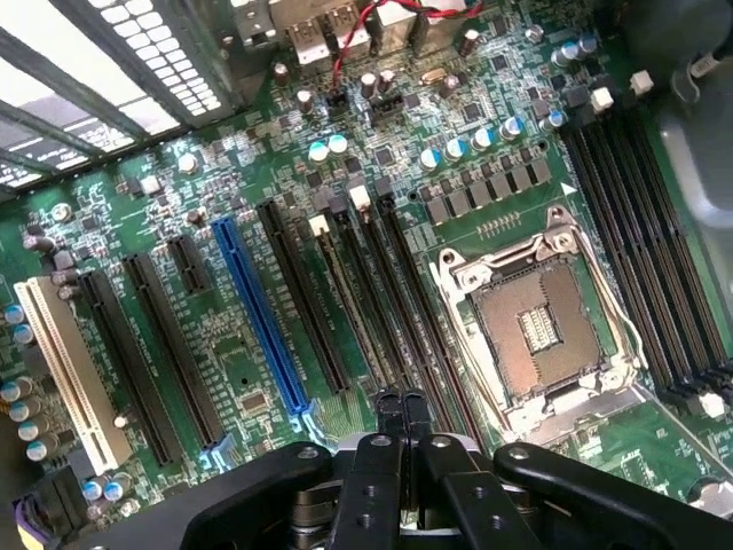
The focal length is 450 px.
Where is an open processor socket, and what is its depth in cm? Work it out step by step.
Location: (537, 327)
Edges: (509, 245), (575, 410)
Size in the image = sqrt((575 - 509)^2 + (410 - 245)^2) = 178 px
True size ≈ 8.2 cm
Depth = focal length * true size / size in the image = 450 * 8.2 / 178 = 20.7 cm
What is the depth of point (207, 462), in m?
0.188
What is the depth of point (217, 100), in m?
0.181
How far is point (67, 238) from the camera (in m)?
0.197
